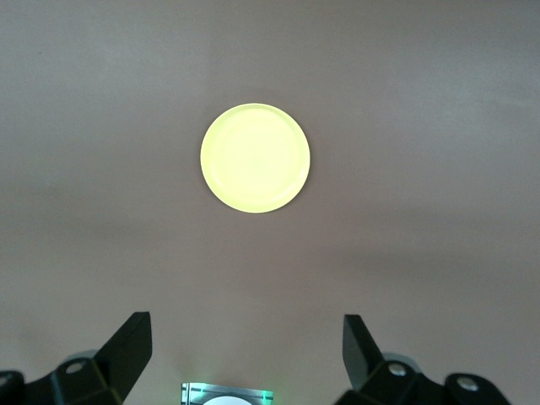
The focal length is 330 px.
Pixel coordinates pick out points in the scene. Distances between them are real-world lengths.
the spot at pixel (x=206, y=367)–the spot at pixel (x=298, y=348) distance: 0.20 m
the spot at pixel (x=186, y=284) depth value: 0.63 m
depth of the spot at pixel (x=285, y=219): 0.60 m
lens-to-spot at pixel (x=374, y=116) distance: 0.55 m
lens-to-spot at pixel (x=206, y=367) distance: 0.68 m
range to the spot at pixel (x=298, y=348): 0.66 m
